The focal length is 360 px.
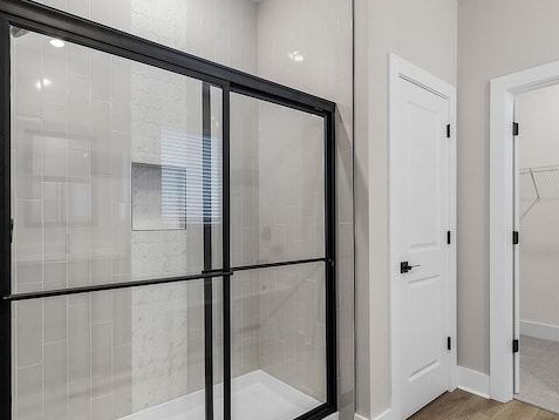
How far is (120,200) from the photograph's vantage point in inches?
66.9

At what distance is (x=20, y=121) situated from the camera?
56.5 inches

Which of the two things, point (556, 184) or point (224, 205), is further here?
point (556, 184)

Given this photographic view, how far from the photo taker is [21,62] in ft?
4.31

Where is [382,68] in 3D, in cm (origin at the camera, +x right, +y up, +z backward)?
(59, 80, -200)

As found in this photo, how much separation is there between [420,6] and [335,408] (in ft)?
8.33

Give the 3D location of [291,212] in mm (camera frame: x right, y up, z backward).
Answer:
(71, -17, -1995)

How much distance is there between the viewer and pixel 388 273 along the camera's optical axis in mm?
1994

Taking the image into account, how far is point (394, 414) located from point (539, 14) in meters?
2.64

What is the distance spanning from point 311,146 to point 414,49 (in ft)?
3.09

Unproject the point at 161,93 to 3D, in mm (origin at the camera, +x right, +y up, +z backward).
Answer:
(-498, 498, -1616)

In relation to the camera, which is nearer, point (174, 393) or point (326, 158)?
point (174, 393)

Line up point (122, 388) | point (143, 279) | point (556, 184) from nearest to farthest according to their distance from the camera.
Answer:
point (143, 279) < point (122, 388) < point (556, 184)

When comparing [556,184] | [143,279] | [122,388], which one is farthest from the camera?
[556,184]

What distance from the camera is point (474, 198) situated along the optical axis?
245cm

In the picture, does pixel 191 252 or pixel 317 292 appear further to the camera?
pixel 317 292

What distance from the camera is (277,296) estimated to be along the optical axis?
6.58 feet

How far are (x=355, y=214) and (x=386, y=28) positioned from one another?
1077 millimetres

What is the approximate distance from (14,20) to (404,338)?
7.41 ft

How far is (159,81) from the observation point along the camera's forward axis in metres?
1.58

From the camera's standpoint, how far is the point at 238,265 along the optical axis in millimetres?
1760

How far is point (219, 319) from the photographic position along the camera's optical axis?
1.66 m

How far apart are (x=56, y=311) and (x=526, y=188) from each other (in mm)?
4101
